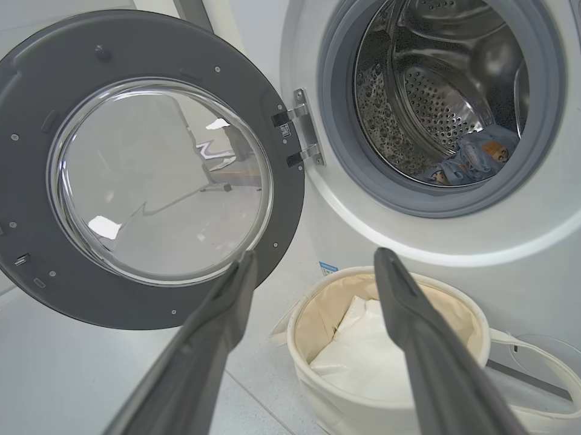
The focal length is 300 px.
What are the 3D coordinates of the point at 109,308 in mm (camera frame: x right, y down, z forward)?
(-255, 129, 438)

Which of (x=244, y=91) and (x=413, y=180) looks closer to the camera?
(x=244, y=91)

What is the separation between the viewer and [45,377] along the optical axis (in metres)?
0.94

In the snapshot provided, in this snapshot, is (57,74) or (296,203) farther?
(296,203)

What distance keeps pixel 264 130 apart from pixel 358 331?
408 mm

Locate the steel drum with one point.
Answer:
(438, 90)

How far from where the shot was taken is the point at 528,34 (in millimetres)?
255

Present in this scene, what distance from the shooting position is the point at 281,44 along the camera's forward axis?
467 millimetres

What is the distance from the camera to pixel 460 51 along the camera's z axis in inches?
23.24

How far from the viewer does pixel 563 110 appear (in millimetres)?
266

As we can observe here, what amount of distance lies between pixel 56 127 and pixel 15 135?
0.133 ft

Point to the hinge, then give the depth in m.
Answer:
[302,130], 0.542 m

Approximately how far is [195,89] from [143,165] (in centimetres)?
12.8

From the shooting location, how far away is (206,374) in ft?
0.22

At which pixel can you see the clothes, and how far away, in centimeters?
(471,160), 49.3 centimeters

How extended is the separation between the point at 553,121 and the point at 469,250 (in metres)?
0.21

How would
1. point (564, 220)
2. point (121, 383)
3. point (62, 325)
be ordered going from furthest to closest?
point (62, 325) → point (121, 383) → point (564, 220)

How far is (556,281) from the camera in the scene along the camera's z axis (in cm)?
33.6

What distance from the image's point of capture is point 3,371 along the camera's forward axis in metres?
1.04

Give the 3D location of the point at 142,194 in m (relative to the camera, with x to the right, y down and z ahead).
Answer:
(-0.209, -0.033, 0.439)
